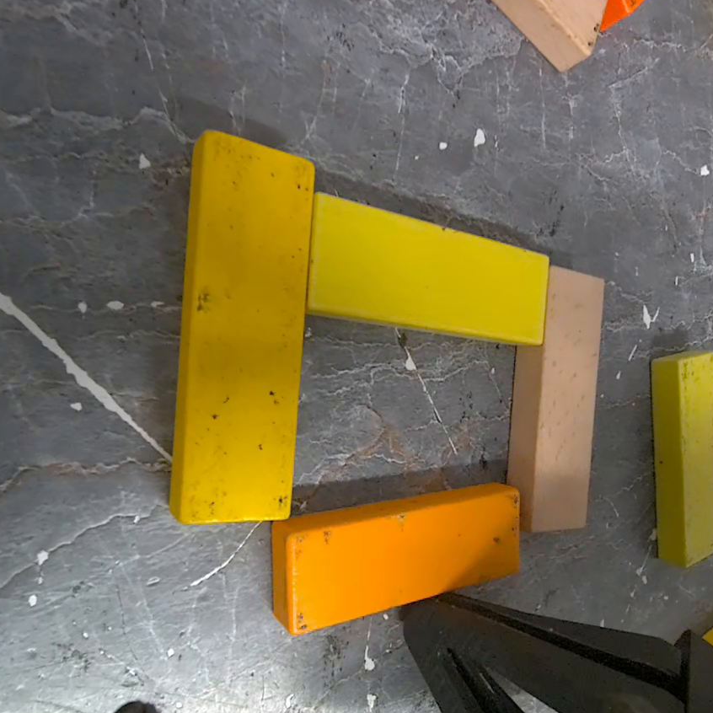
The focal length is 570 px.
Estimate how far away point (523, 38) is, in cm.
20.0
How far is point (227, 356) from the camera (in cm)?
14.0
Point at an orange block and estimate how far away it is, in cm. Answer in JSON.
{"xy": [370, 558], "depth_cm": 16.6}
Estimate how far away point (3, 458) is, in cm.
13.0
